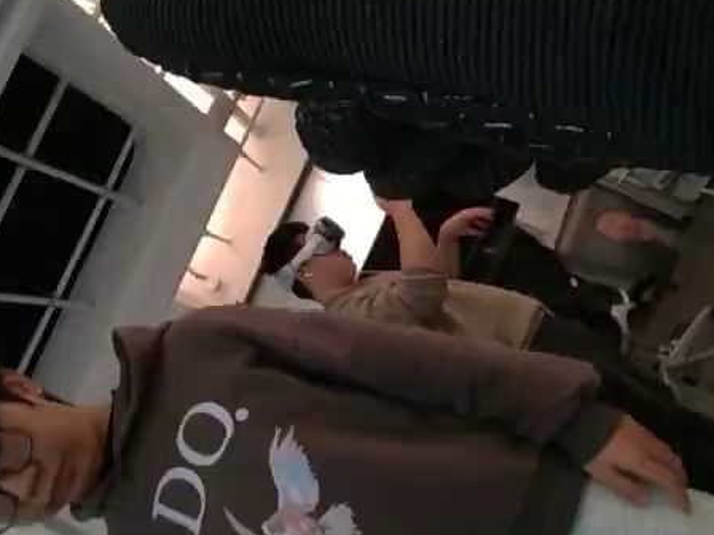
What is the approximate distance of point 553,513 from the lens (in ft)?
2.05

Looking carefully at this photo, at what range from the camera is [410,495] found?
2.087 feet

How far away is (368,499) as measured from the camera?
64.5cm

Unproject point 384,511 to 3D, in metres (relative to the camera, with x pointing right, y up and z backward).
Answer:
(0.028, -0.243, -0.640)

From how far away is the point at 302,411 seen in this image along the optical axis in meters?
0.70

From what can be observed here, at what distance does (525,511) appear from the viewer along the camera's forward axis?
2.047ft

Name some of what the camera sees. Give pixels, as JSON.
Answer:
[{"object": "person", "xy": [354, 499]}]

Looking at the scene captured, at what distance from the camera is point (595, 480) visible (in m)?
0.64

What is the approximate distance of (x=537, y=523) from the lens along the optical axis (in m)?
0.62

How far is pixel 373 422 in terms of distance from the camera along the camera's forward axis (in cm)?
68.2
